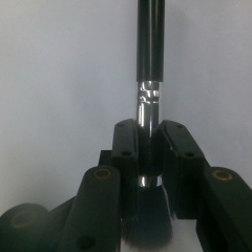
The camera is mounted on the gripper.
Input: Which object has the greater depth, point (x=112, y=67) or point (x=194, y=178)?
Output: point (x=112, y=67)
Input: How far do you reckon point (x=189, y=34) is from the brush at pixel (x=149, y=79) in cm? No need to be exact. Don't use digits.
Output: six centimetres
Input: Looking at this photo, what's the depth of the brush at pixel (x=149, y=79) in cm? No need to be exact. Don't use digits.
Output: eight centimetres
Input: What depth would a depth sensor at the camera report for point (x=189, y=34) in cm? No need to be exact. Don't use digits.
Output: thirteen centimetres
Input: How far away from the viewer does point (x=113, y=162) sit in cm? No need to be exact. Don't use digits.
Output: eight centimetres
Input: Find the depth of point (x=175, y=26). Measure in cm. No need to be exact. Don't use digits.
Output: thirteen centimetres
